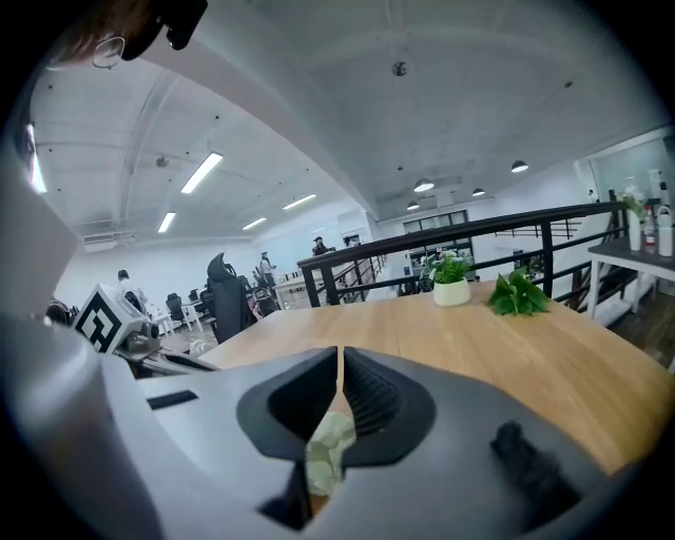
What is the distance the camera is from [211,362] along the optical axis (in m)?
0.421

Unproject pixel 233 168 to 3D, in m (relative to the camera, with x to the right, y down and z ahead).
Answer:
(-2.577, -2.449, 3.040)

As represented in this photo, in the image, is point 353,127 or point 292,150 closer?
point 353,127

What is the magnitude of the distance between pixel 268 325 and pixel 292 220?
5533 millimetres

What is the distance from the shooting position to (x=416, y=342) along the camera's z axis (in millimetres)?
348

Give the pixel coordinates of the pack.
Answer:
(328, 448)

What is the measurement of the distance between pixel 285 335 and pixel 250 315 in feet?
1.497

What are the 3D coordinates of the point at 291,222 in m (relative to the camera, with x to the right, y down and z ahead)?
(-1.814, -1.770, 5.651)

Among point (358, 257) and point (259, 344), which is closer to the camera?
point (259, 344)

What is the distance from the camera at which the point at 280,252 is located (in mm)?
5723

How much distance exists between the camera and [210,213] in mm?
4397

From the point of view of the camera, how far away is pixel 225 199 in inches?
162.43

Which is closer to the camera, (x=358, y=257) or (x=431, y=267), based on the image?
(x=431, y=267)

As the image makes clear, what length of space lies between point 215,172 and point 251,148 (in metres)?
1.123

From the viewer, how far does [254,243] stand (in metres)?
5.803

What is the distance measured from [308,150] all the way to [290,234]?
4459 millimetres

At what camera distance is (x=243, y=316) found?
0.808m

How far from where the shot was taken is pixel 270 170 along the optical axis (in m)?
3.699
